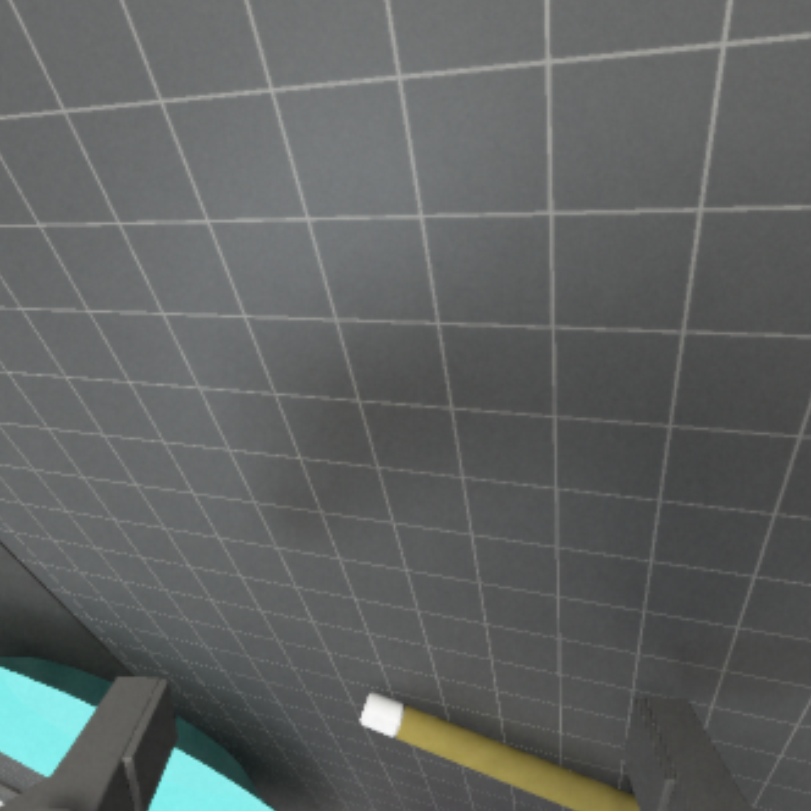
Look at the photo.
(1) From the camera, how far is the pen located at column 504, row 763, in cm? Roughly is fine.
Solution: about 18 cm
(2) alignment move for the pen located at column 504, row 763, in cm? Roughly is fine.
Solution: right by 3 cm / down by 6 cm
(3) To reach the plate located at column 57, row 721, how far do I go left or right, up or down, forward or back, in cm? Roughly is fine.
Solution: left by 20 cm / down by 18 cm / forward by 15 cm
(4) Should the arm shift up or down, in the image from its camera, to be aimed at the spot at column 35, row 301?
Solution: up
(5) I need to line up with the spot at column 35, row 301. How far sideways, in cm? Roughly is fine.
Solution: left by 7 cm
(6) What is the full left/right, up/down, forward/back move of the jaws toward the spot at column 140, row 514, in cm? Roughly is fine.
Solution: left by 7 cm / up by 2 cm / forward by 4 cm
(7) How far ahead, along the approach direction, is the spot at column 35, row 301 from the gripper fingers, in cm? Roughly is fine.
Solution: about 2 cm
